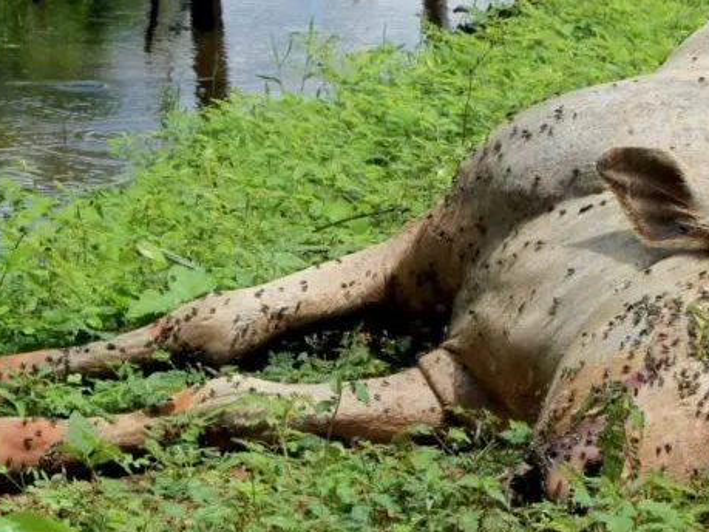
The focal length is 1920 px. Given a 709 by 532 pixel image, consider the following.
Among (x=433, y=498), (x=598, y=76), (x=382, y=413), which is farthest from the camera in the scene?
(x=598, y=76)

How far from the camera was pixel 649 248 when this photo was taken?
4910 millimetres

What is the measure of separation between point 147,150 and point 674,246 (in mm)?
4749

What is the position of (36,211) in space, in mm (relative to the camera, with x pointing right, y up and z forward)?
(-997, 173, 6135)

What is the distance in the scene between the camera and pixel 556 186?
539cm

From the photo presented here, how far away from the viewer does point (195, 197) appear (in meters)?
7.02

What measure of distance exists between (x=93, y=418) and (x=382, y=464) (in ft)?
2.89

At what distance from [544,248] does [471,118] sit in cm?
247

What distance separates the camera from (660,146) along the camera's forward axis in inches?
209

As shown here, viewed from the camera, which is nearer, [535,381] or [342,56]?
[535,381]

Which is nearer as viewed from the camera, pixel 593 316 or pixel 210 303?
pixel 593 316

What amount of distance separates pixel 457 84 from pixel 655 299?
3698 mm

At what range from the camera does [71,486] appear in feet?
15.2

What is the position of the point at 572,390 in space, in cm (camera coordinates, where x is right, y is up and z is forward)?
(51, -29, 447)

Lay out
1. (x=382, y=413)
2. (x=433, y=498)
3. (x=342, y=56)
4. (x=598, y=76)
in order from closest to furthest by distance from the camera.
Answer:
1. (x=433, y=498)
2. (x=382, y=413)
3. (x=598, y=76)
4. (x=342, y=56)

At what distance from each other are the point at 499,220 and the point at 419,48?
235 inches

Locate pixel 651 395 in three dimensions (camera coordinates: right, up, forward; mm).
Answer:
(666, -291, 4299)

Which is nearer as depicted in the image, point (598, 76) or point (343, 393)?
point (343, 393)

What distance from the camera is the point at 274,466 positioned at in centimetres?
458

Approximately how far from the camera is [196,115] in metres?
9.22

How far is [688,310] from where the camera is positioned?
4.47m

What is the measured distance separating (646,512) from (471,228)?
1.83 m

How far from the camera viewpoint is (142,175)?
7.63m
